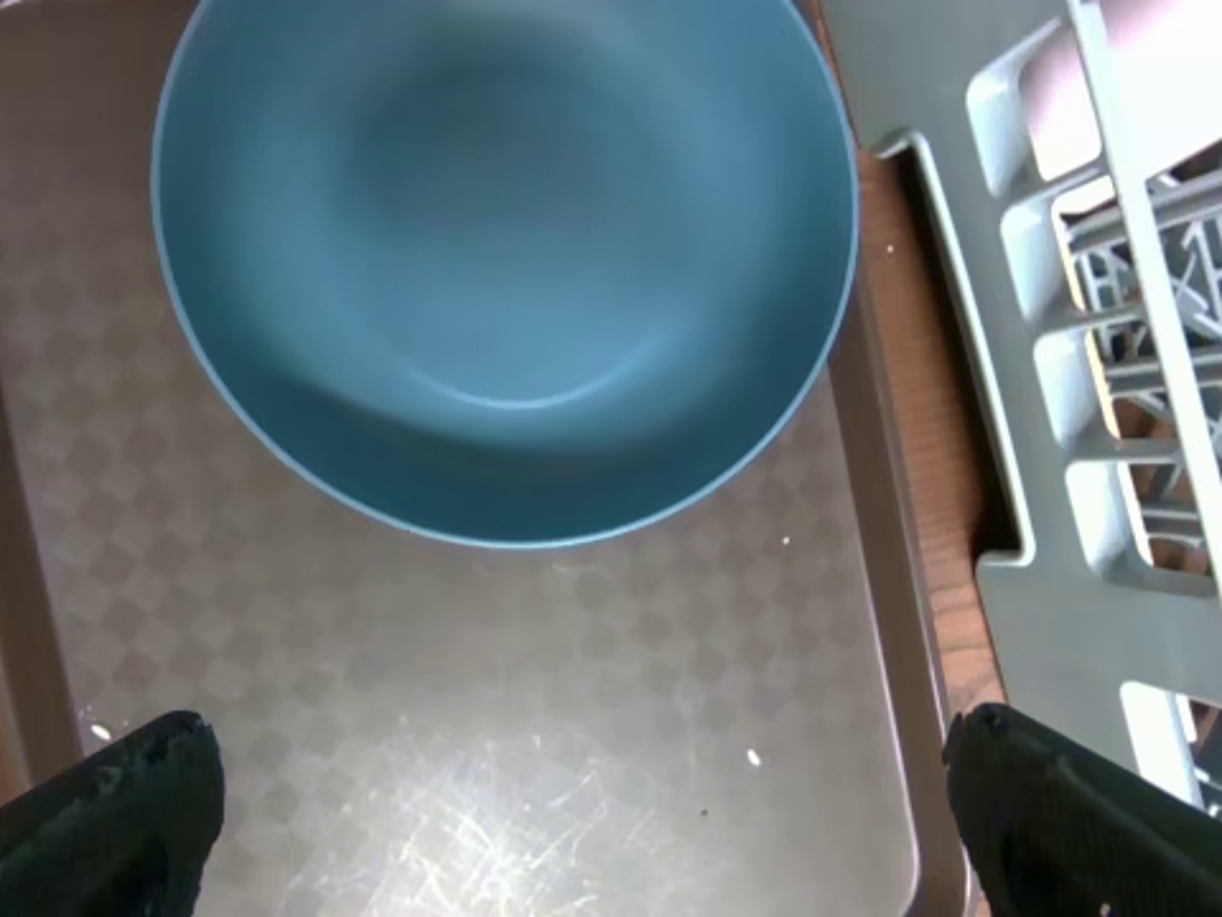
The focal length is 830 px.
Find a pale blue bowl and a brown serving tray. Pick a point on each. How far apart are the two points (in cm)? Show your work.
Pale blue bowl: pixel (507, 194), depth ~ 28.3 cm
Brown serving tray: pixel (609, 727), depth ~ 28.8 cm
Gap in the image plane ~ 18.7 cm
Depth gap = 28.8 - 28.3 = 0.5 cm
Total distance = sqrt(gap in the image plane**2 + depth gap**2) = sqrt(18.7**2 + 0.5**2) = 18.7 cm
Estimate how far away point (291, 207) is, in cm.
26.4
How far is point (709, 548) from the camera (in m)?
0.293
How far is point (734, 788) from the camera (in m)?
0.294
